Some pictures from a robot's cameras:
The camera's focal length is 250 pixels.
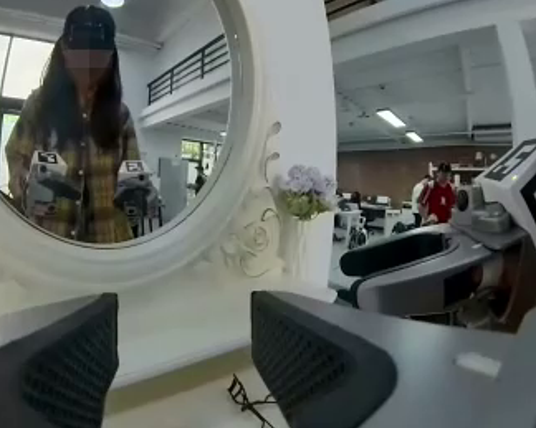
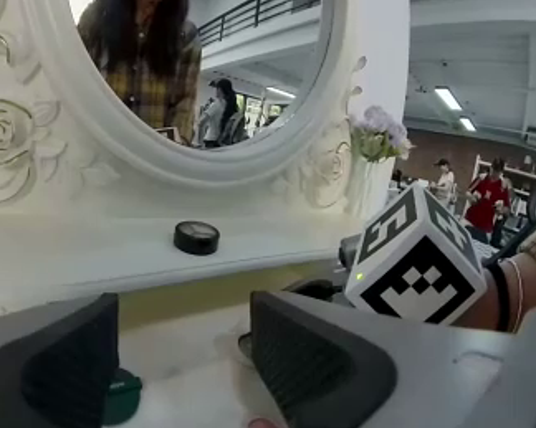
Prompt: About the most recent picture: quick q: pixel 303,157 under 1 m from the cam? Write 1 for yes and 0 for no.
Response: 1

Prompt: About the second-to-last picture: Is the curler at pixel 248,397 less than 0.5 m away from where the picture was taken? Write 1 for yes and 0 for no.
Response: 1

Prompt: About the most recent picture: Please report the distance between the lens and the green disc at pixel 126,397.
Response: 0.16 m

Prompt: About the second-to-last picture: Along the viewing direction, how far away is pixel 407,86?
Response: 3.62 m

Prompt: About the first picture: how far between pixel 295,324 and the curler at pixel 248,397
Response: 0.33 m

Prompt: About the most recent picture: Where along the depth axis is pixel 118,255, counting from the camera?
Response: 0.20 m

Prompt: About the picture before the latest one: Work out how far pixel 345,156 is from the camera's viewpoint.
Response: 5.98 m

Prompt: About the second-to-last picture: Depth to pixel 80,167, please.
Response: 0.26 m

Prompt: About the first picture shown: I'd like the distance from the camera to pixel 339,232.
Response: 6.06 m

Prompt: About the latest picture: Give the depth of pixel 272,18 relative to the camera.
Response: 3.30 m

